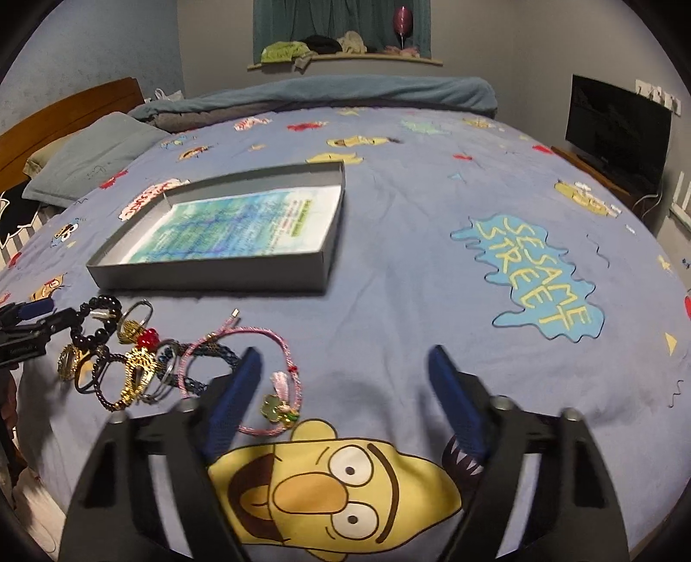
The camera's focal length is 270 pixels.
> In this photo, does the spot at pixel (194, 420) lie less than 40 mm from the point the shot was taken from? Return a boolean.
false
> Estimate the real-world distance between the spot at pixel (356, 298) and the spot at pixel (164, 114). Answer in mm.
1449 mm
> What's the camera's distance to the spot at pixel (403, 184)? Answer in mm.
322 mm
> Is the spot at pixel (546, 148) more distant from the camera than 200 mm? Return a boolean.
true
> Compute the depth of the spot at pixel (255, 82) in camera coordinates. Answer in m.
1.709 m
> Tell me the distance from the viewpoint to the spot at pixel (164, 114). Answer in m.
0.916 m
